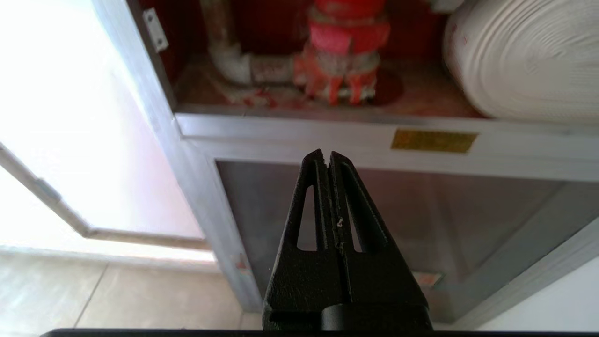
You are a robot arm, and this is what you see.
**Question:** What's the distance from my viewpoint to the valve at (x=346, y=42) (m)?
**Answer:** 0.322 m

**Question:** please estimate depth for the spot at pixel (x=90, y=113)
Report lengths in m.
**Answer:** 0.682 m

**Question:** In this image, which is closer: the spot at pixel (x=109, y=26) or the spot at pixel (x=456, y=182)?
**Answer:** the spot at pixel (x=109, y=26)

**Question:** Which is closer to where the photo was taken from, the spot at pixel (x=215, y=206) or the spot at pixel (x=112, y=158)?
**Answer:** the spot at pixel (x=215, y=206)

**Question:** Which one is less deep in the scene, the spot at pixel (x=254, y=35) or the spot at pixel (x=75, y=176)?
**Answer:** the spot at pixel (x=254, y=35)

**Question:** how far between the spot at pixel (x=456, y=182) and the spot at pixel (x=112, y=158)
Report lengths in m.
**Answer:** 0.806 m

